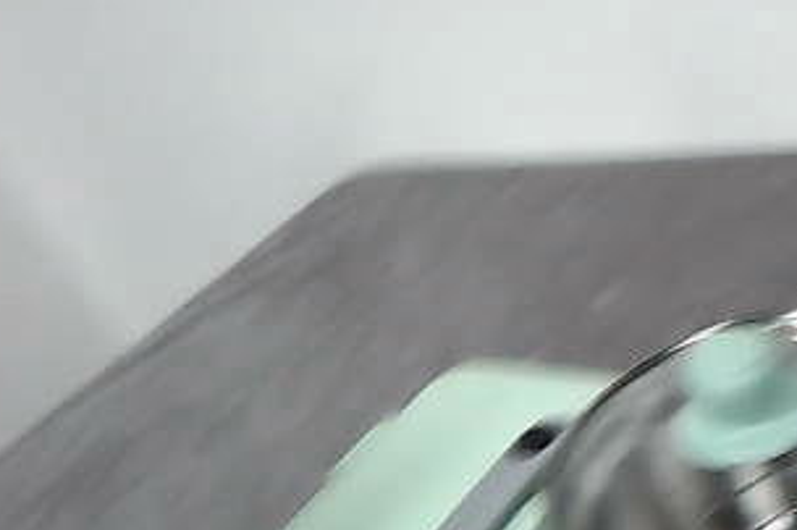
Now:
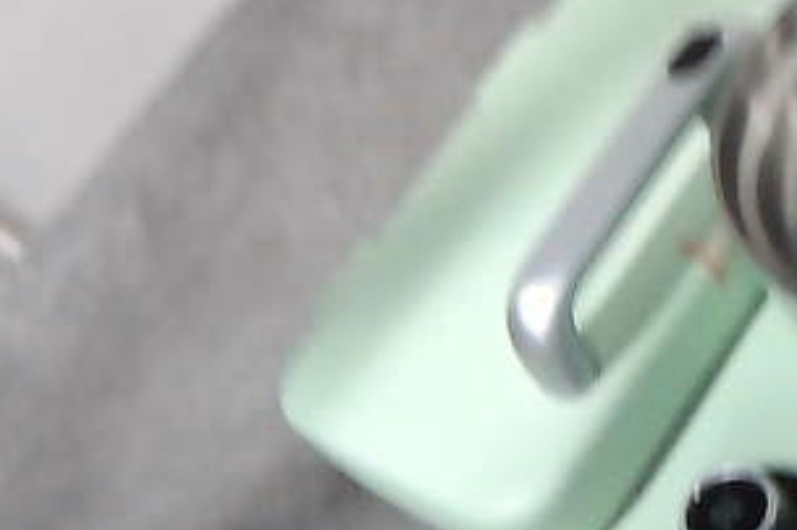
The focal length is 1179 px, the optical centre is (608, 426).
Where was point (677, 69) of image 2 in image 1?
[522, 451]
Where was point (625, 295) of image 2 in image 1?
out of view
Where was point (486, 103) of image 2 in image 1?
[345, 475]
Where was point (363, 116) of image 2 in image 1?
[209, 487]
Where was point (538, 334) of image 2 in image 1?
out of view
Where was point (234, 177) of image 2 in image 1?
out of view
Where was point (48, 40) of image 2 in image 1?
out of view
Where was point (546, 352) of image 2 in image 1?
out of view
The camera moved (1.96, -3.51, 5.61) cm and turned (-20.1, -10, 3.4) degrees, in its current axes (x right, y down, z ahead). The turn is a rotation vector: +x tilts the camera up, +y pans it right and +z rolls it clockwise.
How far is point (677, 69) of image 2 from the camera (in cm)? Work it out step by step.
In image 1: (522, 451)
Lens distortion: small
With the camera's turn undone = (522, 451) rotated by (20.1, 10, -3.4) degrees = (720, 20)
Shift in y = 20 - 69 = -49 px
Pixels from centre = 20 - 426 = -406 px
Depth = (focal length · move down - pixels from centre · move ahead) / shift = (1179 · (-3.51) - (-406) · 5.61) / (-49) = (-4138.29 - (-2277.66)) / (-49) = -1860.63 / (-49) = 38.0 cm
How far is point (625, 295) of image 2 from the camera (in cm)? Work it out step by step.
In image 1: out of view, so can't triangulate
Estimated depth ≈ 38.6 cm
